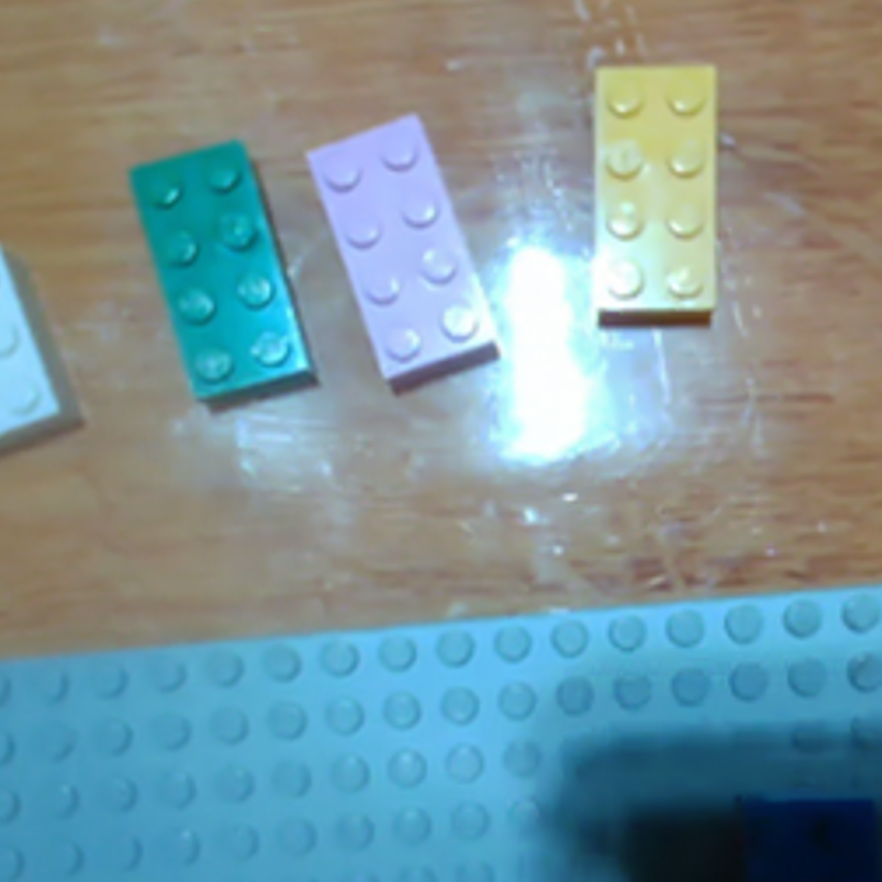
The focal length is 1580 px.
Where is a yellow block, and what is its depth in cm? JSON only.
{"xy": [652, 99], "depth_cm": 20.3}
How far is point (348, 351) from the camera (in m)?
0.212
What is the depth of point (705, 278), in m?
0.203
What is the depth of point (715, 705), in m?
0.207
